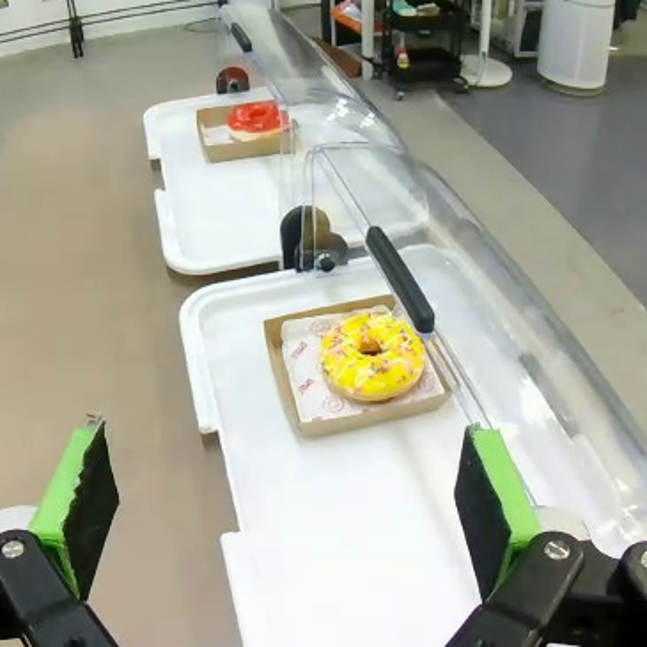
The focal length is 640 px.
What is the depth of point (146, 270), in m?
0.72
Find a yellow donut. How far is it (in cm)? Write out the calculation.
Location: (371, 355)
Edges: (321, 357), (424, 357)
Span in pixels = 424 − 321 = 103 px
Real span ≈ 9.1 cm
Depth = focal length × real span ÷ span in pixels = 640 × 9.1 ÷ 103 = 56.5 cm
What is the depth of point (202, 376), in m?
0.56
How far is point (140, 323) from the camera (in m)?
0.66
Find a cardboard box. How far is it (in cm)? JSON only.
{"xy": [403, 408], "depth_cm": 52.8}
